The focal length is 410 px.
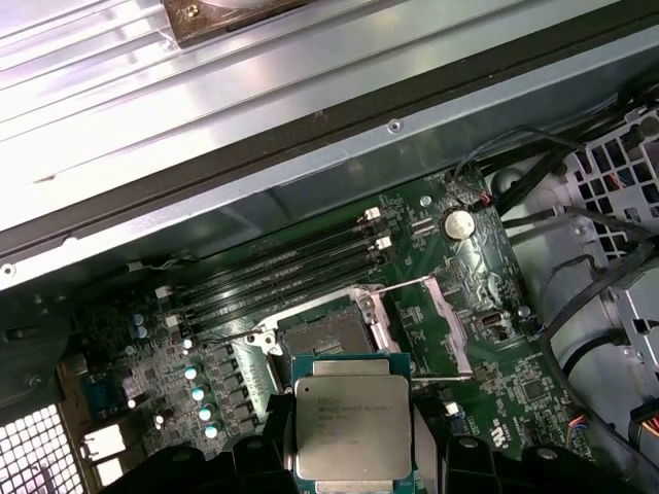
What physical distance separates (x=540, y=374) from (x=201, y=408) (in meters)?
0.231

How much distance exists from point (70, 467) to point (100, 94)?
26.2 centimetres

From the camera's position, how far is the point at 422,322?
0.914 feet

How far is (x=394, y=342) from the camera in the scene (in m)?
0.266

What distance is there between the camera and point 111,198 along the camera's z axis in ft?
0.444

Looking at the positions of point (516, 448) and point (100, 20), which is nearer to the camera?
point (516, 448)

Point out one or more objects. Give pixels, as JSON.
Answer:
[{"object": "thin locking lever", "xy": [406, 283]}, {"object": "cpu cover", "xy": [450, 322]}]

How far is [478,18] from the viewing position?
0.307m

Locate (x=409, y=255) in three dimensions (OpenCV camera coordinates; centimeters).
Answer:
(5.5, 0.2, 28.1)

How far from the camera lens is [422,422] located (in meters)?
0.131

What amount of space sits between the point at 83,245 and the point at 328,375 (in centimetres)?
9.6

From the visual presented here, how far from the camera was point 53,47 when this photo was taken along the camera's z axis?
1.035ft

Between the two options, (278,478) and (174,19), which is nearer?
(278,478)

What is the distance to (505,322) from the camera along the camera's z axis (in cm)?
27.7

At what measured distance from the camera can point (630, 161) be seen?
0.234 m

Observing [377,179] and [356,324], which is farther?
[356,324]

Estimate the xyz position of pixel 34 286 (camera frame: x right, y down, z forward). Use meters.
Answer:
(-0.144, 0.017, 0.196)

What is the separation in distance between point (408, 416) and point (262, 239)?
17.1 centimetres
